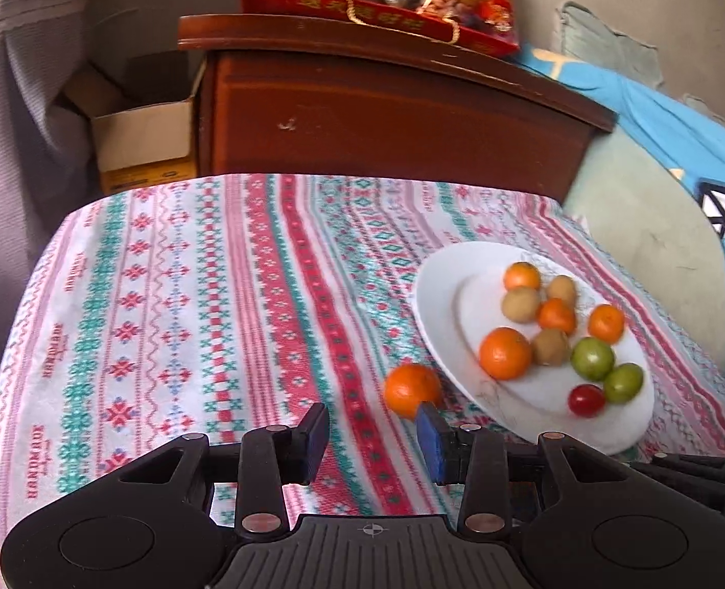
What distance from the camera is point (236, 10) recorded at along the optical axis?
0.507m

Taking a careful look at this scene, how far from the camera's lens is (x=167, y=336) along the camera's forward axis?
0.199 meters

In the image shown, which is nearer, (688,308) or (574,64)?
(688,308)

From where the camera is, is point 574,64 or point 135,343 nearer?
point 135,343

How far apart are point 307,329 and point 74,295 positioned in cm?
16.3

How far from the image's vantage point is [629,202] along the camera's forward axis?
38.0 cm

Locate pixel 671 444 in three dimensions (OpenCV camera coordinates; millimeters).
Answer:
(231, 108, 199)

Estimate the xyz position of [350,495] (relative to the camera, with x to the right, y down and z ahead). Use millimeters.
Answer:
(-6, 89, 152)

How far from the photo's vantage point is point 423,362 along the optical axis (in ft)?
0.718

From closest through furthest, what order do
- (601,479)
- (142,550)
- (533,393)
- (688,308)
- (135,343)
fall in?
(142,550) → (601,479) → (135,343) → (533,393) → (688,308)

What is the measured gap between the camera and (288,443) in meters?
0.103

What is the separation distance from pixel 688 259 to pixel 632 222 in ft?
0.297

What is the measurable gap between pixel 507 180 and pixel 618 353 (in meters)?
0.246

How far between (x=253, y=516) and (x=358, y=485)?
0.110 meters

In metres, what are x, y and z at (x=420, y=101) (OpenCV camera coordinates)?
(0.052, -0.180, 0.320)

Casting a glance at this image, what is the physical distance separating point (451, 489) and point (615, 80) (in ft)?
1.717

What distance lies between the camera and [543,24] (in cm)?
54.4

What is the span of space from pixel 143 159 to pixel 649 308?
587 mm

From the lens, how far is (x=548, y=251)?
0.368 meters

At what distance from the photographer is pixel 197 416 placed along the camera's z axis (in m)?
0.165

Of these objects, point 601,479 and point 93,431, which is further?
point 93,431

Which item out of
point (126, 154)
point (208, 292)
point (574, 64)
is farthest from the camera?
point (574, 64)

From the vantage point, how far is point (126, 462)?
139mm
